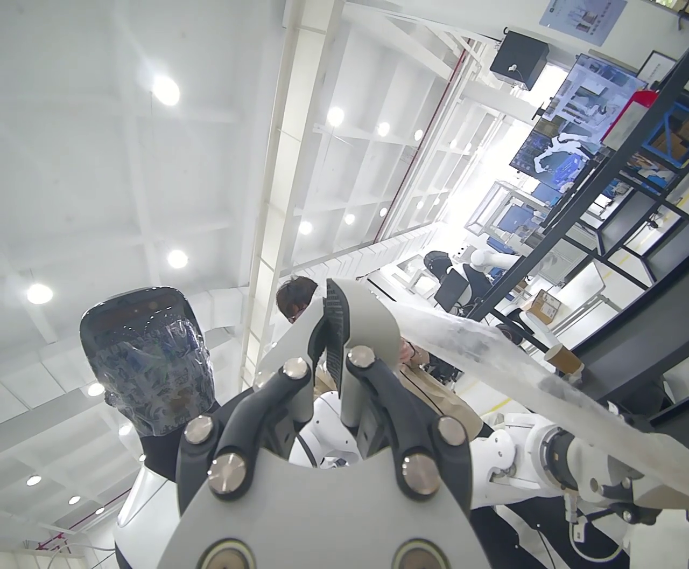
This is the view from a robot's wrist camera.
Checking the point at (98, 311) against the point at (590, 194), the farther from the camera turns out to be the point at (590, 194).
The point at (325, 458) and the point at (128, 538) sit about 30.5 cm from each other.
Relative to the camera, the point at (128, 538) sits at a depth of 30.8 cm.
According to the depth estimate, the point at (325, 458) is 47.7 cm from the camera.
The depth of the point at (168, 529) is 31.3 cm.
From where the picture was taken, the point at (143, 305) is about 37.4 cm away.
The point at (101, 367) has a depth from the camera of 33.4 cm.
